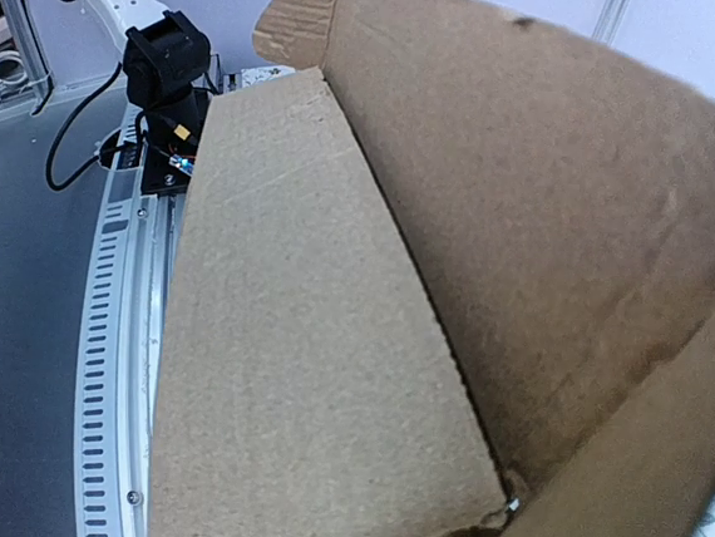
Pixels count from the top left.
* **point 246,316 z distance from camera:** 2.7 inches.
* **point 417,53 camera range:** 3.7 inches.
* **camera depth of point 100,420:** 11.0 inches.
* **distance camera to point 368,197:** 3.5 inches.
* **point 169,369 depth value:** 2.4 inches.
